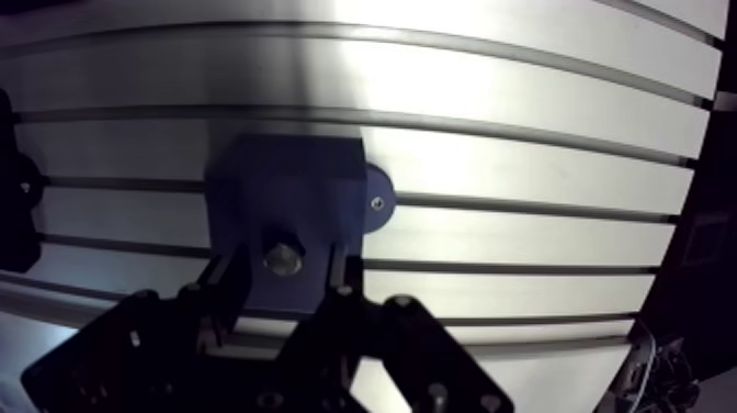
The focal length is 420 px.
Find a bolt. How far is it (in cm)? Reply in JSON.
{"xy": [282, 261], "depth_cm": 19.0}
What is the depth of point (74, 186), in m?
0.252
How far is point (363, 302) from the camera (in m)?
0.130
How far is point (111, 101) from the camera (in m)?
0.225
